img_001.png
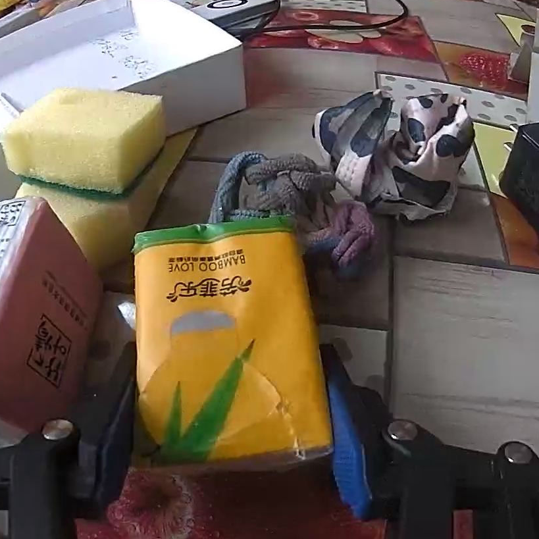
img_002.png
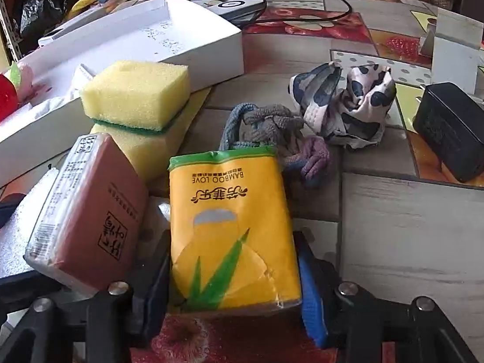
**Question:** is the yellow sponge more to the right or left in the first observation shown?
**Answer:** left

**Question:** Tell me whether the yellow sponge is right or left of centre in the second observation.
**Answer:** left

